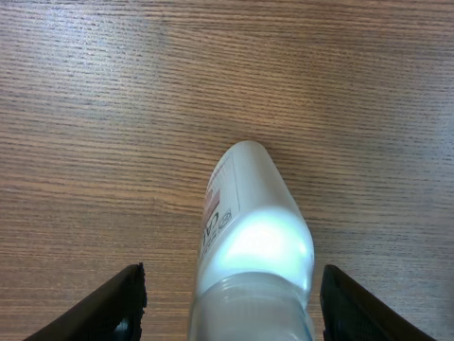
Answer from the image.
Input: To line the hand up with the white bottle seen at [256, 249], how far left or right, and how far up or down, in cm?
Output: 0.7 centimeters right, 1.1 centimeters up.
